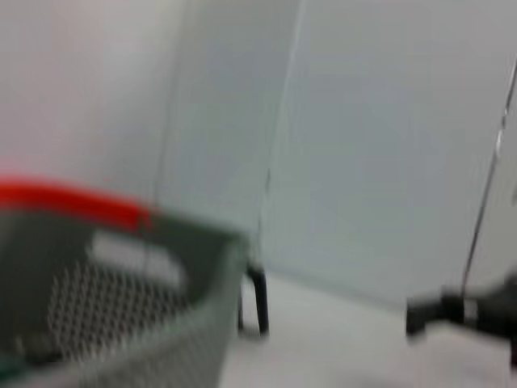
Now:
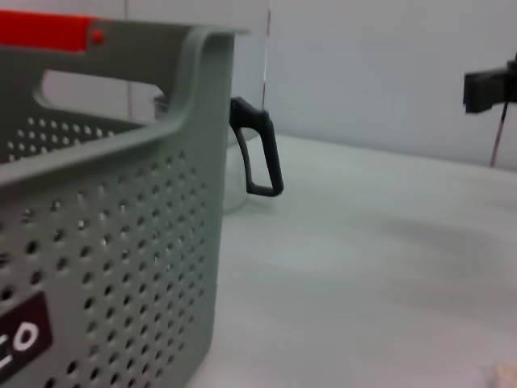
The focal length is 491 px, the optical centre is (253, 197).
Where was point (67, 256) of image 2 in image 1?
out of view
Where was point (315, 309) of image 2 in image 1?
out of view
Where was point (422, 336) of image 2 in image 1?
out of view
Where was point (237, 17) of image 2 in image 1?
[244, 181]
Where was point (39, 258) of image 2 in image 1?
out of view
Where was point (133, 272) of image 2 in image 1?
out of view
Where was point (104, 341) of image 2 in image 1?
out of view
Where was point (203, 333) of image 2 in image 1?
out of view
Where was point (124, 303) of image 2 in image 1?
out of view
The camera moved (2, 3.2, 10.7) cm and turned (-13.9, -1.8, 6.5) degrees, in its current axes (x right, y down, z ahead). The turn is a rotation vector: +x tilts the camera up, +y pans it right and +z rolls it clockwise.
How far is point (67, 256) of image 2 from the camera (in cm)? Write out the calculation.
Match in image 1: out of view, so can't triangulate
Depth ≈ 16.2 cm
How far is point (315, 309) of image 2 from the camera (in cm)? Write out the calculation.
Match in image 1: out of view, so can't triangulate
Depth ≈ 36.3 cm
